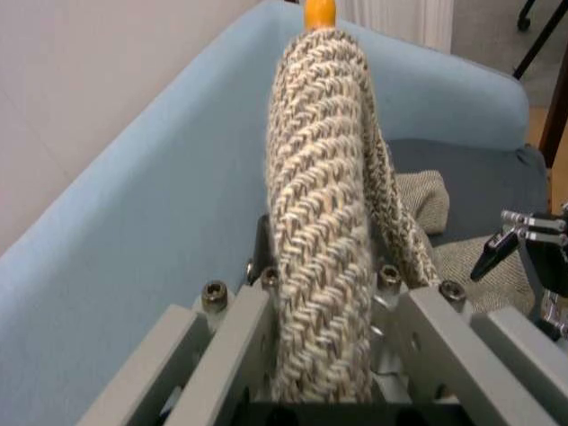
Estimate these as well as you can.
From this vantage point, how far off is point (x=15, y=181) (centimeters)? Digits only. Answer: 51.1
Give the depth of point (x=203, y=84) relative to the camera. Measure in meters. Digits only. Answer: 0.672
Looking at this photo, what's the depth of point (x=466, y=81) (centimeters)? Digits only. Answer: 64.7
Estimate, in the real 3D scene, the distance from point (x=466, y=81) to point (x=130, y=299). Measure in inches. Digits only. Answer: 31.0
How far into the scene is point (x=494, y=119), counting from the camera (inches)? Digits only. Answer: 26.5
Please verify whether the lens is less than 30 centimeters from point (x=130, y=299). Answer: No
